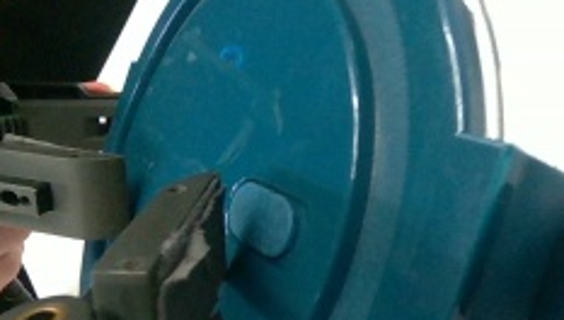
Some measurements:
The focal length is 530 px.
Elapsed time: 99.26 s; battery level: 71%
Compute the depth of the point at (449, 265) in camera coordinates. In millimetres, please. Its depth is about 63 millimetres.
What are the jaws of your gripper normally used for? They are used for grasping and holding objects.
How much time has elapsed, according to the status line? The elapsed time is 99.26 s.
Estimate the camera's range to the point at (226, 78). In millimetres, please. The camera is 130 millimetres from the point at (226, 78).
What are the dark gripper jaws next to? A large teal object
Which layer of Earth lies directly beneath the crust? The mantle
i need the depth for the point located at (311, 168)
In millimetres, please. It's about 89 millimetres away.
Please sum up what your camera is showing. A large, glossy teal object with a rounded face and a raised rim fills most of the view, with dark grey gripper jaws close to it on the left against a bright background.
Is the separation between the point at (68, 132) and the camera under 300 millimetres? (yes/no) yes
